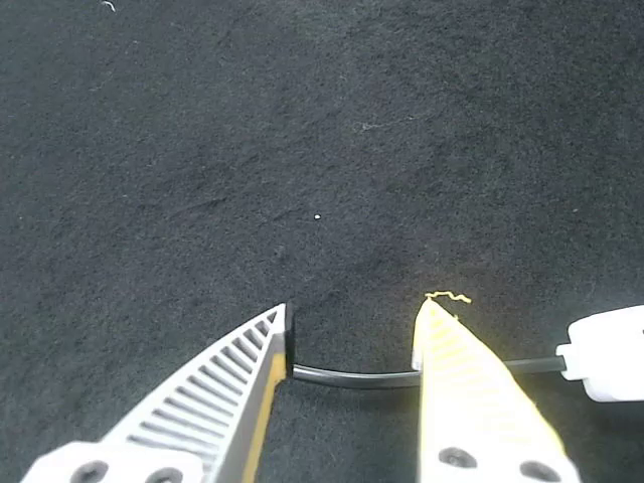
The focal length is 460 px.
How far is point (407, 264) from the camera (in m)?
0.185
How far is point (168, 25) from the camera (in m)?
0.243
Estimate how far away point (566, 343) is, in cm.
16.8
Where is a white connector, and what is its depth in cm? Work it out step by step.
Location: (609, 352)
Opposite edges: (599, 313), (599, 401)
Size in pixels = 401 - 313 = 88 px
True size ≈ 2.9 cm
Depth = focal length · true size / size in pixels = 460 · 2.9 / 88 = 15.2 cm
